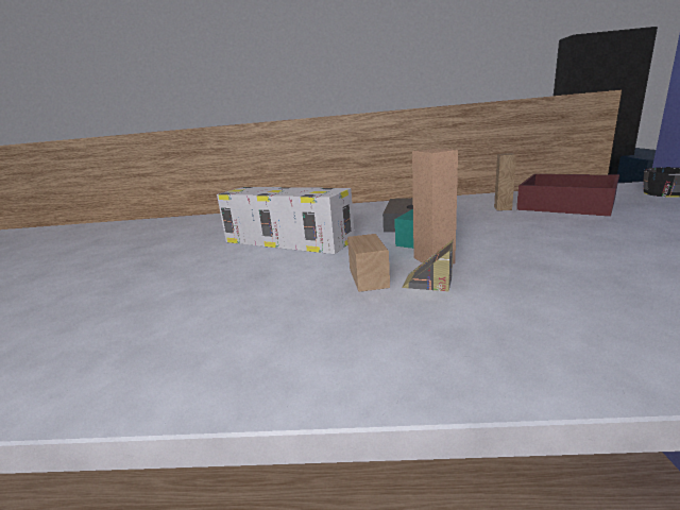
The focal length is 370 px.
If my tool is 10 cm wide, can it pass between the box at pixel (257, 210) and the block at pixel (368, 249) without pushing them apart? no
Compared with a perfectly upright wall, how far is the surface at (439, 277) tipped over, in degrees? 0
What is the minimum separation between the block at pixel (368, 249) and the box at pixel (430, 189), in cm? 6
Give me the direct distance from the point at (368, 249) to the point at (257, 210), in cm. 25
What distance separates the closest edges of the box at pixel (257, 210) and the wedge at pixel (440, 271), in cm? 13
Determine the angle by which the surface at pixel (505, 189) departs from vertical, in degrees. 0
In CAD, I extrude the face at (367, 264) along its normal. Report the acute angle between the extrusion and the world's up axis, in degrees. 90
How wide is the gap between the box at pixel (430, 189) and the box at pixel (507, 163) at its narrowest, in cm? 26
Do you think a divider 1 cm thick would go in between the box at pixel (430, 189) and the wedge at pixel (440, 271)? yes
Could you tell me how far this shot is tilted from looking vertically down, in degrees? 70
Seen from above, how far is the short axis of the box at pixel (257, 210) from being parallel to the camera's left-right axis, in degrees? 60
